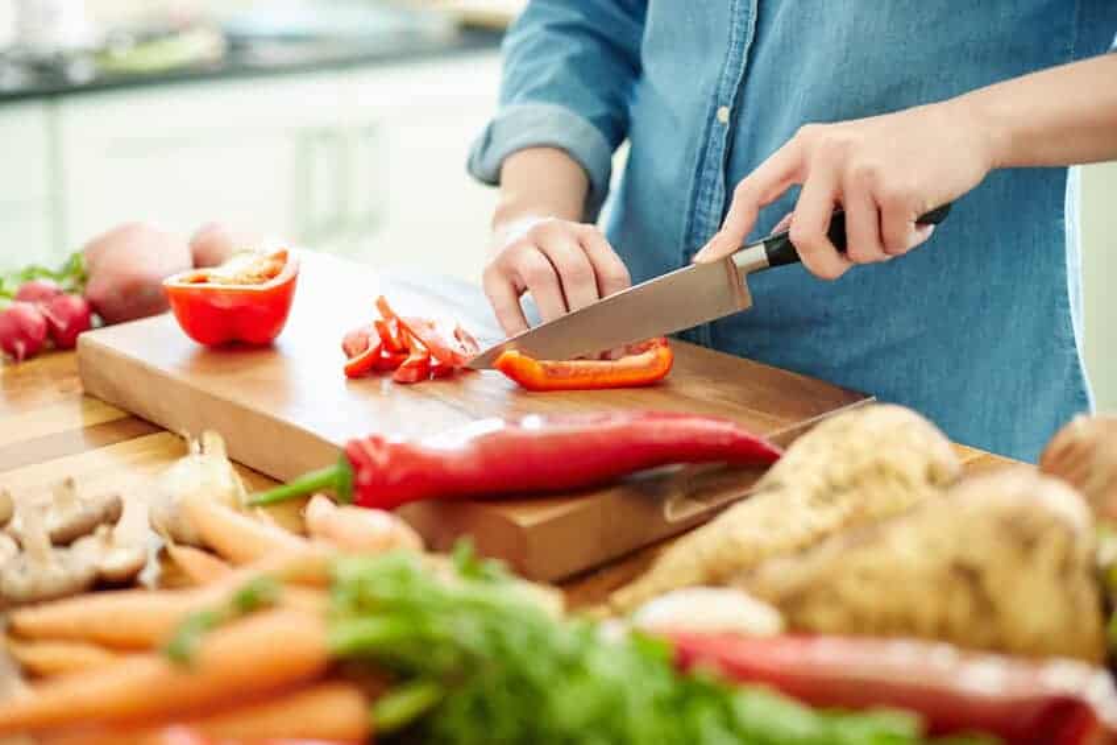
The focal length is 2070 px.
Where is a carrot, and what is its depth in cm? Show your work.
Location: (150, 608)
Endpoints: (13, 632), (324, 571)
Size in pixels = sqrt((324 - 13)**2 + (632 - 571)**2) = 317 px
Real size ~ 12.7 cm
Distance = focal length * real size / size in pixels = 2070 * 12.7 / 317 = 82.9 cm
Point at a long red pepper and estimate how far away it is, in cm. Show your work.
Location: (524, 455)
Endpoints: (252, 503), (769, 443)
Size in pixels = sqrt((769 - 252)**2 + (503 - 443)**2) = 520 px
Real size ~ 24.1 cm
Distance = focal length * real size / size in pixels = 2070 * 24.1 / 520 = 95.9 cm
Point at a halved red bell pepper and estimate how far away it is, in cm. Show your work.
Location: (590, 371)
Endpoints: (498, 369), (673, 361)
Size in pixels = sqrt((673 - 498)**2 + (369 - 361)**2) = 175 px
Real size ~ 9.6 cm
Distance = focal length * real size / size in pixels = 2070 * 9.6 / 175 = 113.6 cm
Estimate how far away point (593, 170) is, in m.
1.333
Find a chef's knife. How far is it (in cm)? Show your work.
Location: (665, 303)
Endpoints: (472, 367), (946, 205)
Size in pixels = sqrt((946 - 472)**2 + (367 - 205)**2) = 501 px
Real size ~ 27.1 cm
Distance = focal length * real size / size in pixels = 2070 * 27.1 / 501 = 112.0 cm
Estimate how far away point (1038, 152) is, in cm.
106.9
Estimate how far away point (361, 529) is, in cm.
89.1
